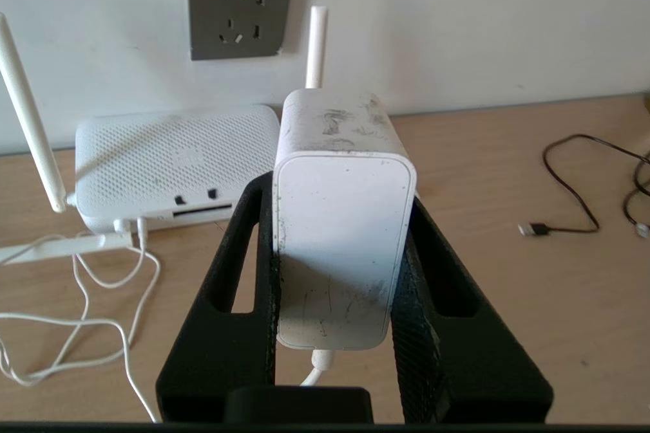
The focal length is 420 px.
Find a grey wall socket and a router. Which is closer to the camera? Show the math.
Grey wall socket: pixel (240, 12), depth ~ 36.6 cm
Router: pixel (175, 157), depth ~ 41.5 cm
Compare the depths: 36.6 < 41.5
Answer: grey wall socket
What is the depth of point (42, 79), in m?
0.375
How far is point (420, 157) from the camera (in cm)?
51.2
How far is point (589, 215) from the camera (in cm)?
49.7
